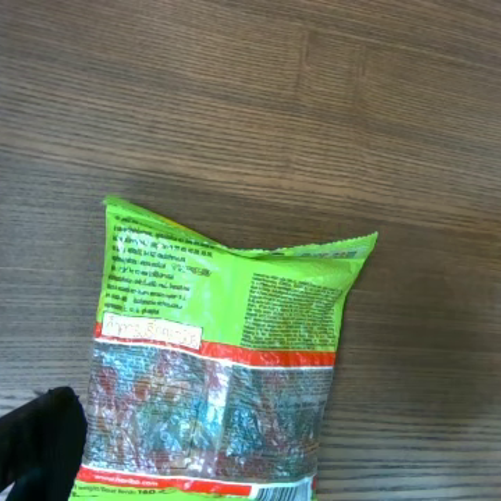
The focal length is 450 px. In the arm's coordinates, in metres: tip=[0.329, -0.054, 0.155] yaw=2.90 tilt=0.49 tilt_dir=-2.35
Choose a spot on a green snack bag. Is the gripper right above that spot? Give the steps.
Green snack bag: at (220, 363)
Where the gripper would land: (235, 307)
Error right in the picture ≈ -0.007 m
Error up in the picture ≈ -0.030 m
Picture right, in the arm's axes = (cos(yaw), sin(yaw)) = (cos(2.90), sin(2.90)) = (-0.971, 0.239)
Picture up, in the arm's axes = (-sin(yaw), cos(yaw)) = (-0.239, -0.971)
Move = error right · picture right + error up · picture up = -0.007 · (-0.971, 0.239) + (-0.030) · (-0.239, -0.971) = (0.014, 0.027) m
Goal = tip + move = (0.329, -0.054) + (0.014, 0.027) = (0.343, -0.027) m
Distance to move = √(0.014² + 0.027²) = 0.030 m
Lined up (within 0.02 m)? 0.030 ≥ 0.02, so no
